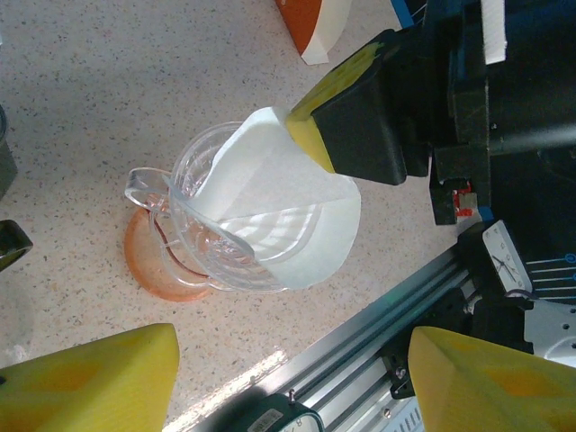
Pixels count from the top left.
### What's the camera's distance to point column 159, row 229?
Point column 159, row 229 sits about 25 cm away.

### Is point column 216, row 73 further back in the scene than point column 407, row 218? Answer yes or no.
no

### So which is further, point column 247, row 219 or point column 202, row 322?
Point column 202, row 322 is further.

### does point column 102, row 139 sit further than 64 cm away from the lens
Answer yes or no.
no

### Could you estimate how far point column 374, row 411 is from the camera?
42 cm or so.

